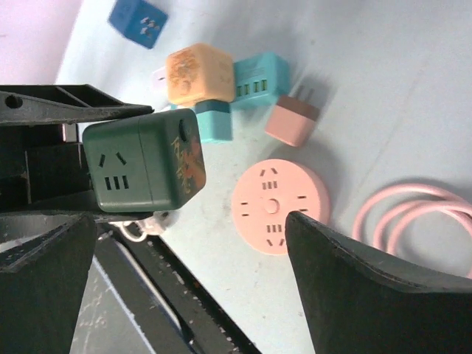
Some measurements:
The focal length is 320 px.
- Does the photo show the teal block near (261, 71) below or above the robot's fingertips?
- Above
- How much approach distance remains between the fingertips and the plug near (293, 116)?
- Approx. 17.4 cm
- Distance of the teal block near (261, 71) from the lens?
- Approx. 34.8 cm
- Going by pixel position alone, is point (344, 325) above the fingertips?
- No
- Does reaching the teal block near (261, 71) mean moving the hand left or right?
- Right
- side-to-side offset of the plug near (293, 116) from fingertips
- Right: 10.6 cm
